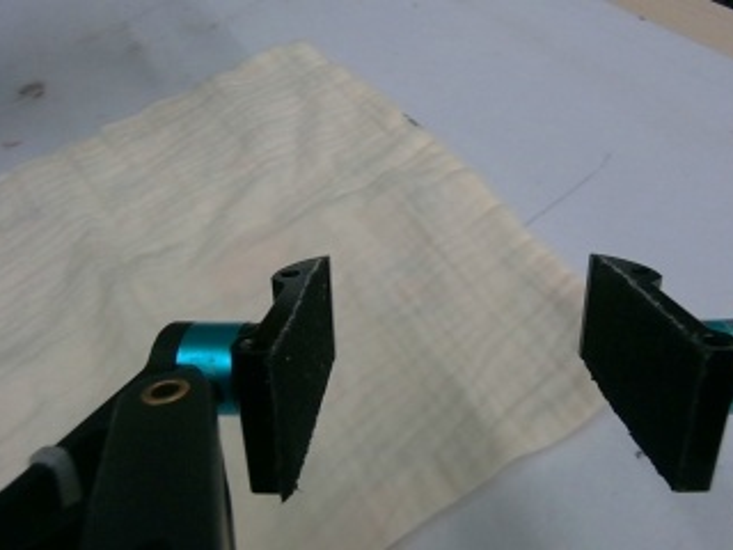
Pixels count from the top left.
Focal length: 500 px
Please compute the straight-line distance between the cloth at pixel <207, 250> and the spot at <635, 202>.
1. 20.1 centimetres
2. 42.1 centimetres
1
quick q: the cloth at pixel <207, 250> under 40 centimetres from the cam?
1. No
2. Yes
2
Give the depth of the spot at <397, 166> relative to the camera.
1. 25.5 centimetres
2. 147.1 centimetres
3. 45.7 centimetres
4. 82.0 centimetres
1
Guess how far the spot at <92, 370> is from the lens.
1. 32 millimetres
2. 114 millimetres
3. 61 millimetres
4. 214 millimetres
4
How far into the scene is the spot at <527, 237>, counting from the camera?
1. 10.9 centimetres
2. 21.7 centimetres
2
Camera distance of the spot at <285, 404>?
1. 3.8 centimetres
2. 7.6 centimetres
2
